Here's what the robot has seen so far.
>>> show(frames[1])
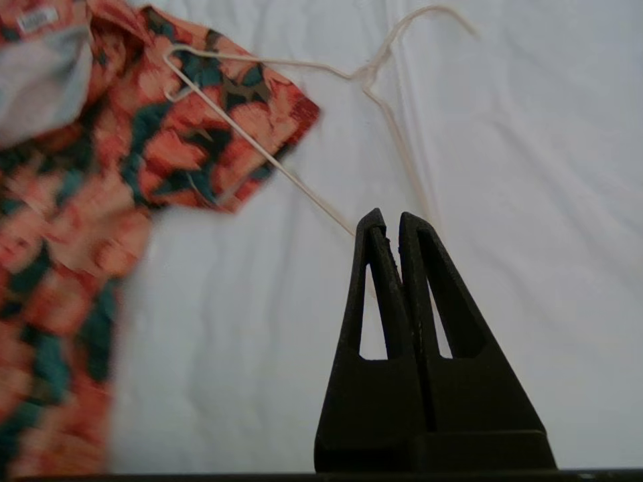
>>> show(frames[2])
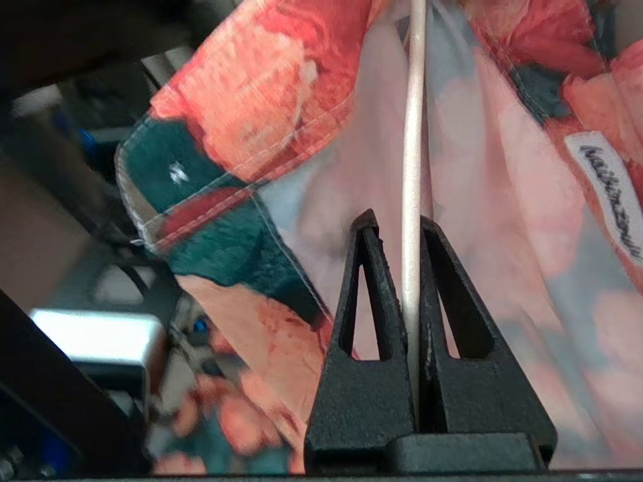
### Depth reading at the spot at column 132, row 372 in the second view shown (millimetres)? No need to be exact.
452

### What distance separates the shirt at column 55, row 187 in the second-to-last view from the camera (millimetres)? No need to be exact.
483

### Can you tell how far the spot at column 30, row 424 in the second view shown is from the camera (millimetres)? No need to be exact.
317

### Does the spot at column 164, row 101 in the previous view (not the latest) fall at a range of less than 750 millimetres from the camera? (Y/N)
Y

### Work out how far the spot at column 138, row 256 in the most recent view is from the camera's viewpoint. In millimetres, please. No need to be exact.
576

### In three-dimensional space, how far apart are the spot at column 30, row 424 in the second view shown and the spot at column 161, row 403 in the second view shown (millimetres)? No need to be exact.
172

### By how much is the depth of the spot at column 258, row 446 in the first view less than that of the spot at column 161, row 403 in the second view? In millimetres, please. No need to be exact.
127

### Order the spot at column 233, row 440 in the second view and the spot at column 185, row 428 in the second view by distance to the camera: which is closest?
spot at column 233, row 440 in the second view

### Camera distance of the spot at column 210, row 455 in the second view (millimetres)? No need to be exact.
376

